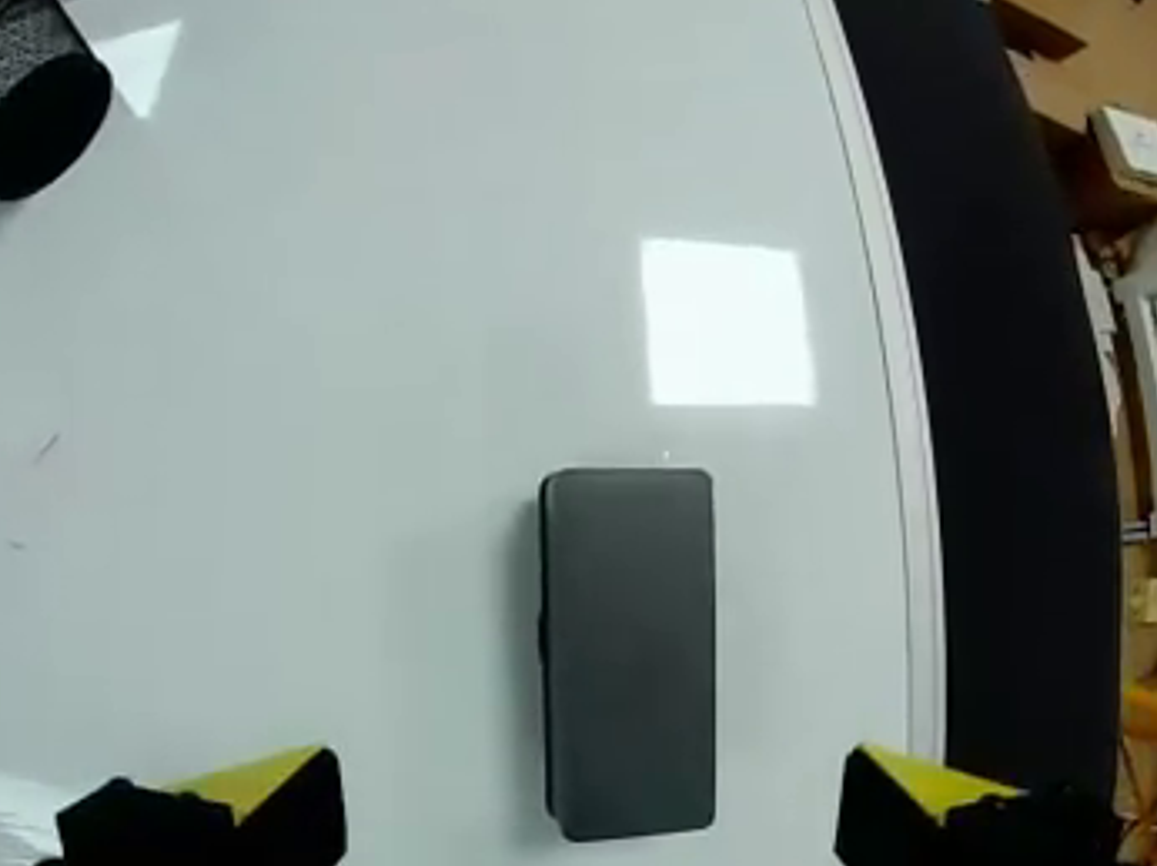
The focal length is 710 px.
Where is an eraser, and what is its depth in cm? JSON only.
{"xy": [633, 650], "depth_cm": 19.0}
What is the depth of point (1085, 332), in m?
0.275
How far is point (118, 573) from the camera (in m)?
0.215
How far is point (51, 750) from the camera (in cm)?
20.4
